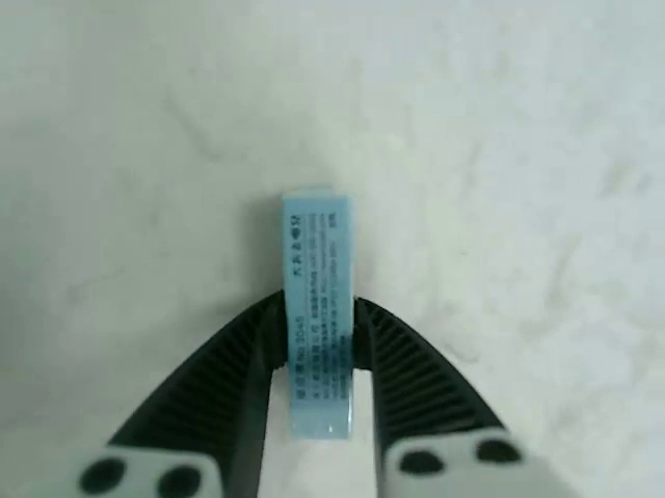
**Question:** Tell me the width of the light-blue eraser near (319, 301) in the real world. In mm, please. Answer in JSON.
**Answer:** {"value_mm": 17}

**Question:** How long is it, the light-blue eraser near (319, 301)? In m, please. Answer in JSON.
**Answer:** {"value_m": 0.07}

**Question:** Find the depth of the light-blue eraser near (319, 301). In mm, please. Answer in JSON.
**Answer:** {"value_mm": 122}

